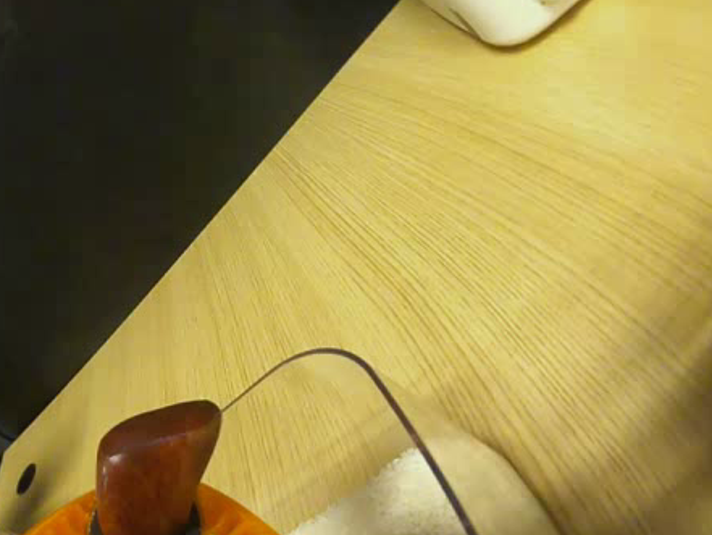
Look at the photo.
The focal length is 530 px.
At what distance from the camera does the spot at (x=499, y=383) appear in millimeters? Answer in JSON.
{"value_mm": 260}

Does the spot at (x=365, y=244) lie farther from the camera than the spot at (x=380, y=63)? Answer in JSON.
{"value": false}

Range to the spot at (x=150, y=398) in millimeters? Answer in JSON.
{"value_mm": 468}

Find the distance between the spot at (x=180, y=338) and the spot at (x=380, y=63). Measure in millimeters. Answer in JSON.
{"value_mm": 376}

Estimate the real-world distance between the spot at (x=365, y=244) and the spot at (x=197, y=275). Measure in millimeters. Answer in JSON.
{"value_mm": 229}

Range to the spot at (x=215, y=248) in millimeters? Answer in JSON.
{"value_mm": 536}

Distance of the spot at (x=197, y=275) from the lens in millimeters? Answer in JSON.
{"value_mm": 534}

